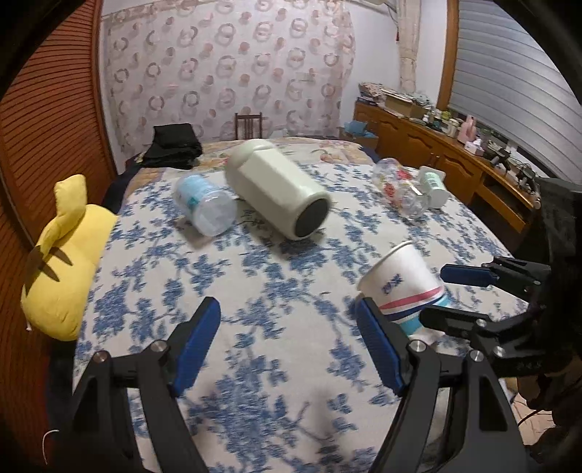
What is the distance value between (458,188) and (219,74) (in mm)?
2011

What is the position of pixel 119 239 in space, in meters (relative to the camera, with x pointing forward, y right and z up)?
(0.247, -0.237, 0.004)

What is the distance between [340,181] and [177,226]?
0.287 meters

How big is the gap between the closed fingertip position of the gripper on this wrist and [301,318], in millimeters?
73

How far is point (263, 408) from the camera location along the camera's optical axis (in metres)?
0.132

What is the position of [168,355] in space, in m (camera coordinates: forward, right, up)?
(0.067, -0.045, -0.043)

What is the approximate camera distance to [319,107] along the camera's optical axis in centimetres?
185.9

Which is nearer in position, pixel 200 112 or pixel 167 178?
pixel 167 178

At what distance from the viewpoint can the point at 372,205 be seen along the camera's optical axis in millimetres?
342

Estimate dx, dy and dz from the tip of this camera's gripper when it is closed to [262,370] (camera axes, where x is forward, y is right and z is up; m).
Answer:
(0.025, -0.021, -0.067)

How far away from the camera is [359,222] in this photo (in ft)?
1.004

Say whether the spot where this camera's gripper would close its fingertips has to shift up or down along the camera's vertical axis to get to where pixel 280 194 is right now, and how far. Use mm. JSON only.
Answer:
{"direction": "up", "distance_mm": 85}

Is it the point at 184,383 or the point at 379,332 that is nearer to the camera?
the point at 184,383

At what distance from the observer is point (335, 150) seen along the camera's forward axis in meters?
1.252

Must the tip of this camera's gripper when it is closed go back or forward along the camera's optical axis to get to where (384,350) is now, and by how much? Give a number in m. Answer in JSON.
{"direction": "back", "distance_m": 0.054}

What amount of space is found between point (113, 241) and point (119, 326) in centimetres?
14.3

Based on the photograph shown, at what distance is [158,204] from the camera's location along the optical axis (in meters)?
0.312

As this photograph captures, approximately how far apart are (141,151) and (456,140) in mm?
2665

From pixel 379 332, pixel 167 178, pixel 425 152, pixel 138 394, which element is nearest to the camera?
pixel 379 332

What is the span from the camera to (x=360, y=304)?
0.110m

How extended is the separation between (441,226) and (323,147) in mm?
1110

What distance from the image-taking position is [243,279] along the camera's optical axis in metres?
0.221

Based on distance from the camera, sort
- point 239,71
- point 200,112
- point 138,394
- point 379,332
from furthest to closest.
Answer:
point 200,112
point 239,71
point 138,394
point 379,332

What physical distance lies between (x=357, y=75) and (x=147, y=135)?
208.8cm

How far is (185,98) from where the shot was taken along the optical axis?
4.840ft

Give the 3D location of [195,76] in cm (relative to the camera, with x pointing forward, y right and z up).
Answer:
(137.1, -79.0, 138.7)

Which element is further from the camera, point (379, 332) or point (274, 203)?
point (274, 203)
